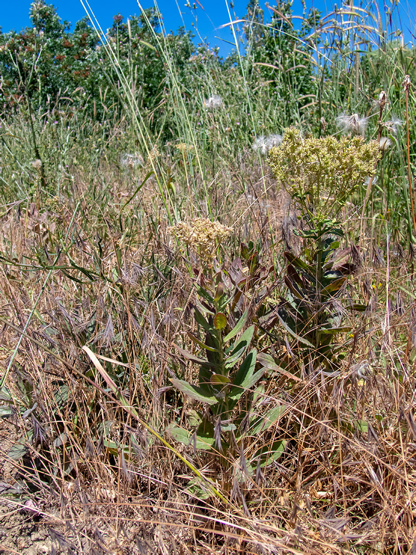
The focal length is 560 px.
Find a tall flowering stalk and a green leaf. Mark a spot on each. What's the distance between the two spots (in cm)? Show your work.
Tall flowering stalk: at (319, 259), depth ~ 84.4 cm
Green leaf: at (194, 391), depth ~ 79.5 cm
Difference across the image ~ 26.7 cm
Depth difference = 84.4 - 79.5 = 4.9 cm
Total distance = sqrt(difference across the image**2 + depth difference**2) = sqrt(26.7**2 + 4.9**2) = 27.1 cm
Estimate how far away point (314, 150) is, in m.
0.84
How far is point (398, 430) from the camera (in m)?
0.79
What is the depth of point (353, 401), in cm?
84.7
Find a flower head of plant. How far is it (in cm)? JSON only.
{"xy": [323, 169], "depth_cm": 82.3}
